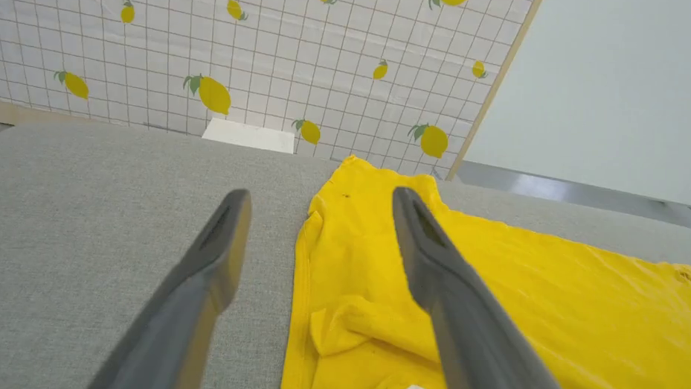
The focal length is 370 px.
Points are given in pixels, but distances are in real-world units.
| distance pixel [637, 275] to pixel [173, 147] | 52.7 cm. |
| pixel [76, 368] z-depth | 18.8 cm. |
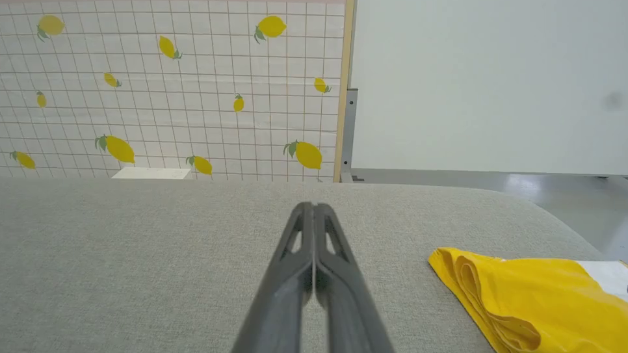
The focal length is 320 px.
| distance pixel [316, 324] to pixel [475, 166] | 115.3 cm. |
| pixel [475, 166] z-depth | 122.4 cm. |
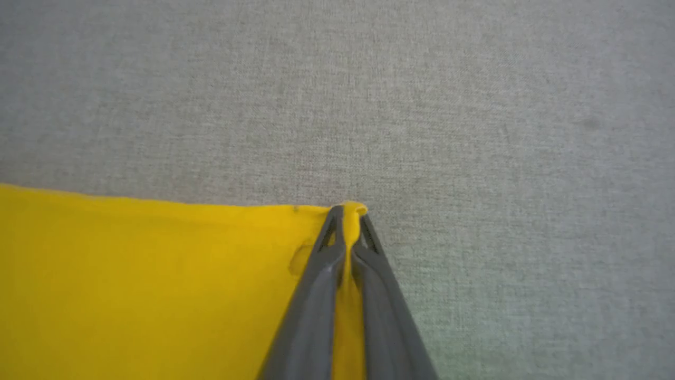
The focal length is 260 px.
| distance pixel [98, 106] to pixel [87, 157] | 2.4 cm. |
| pixel [98, 106] z-depth | 11.1 cm. |
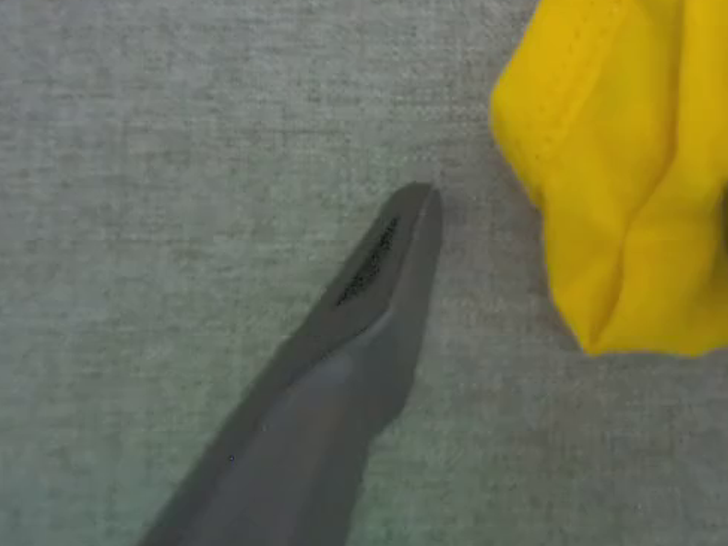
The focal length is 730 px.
| distance pixel [636, 208] to pixel [384, 461] | 4.6 cm. |
| pixel [384, 461] z-depth | 10.0 cm. |
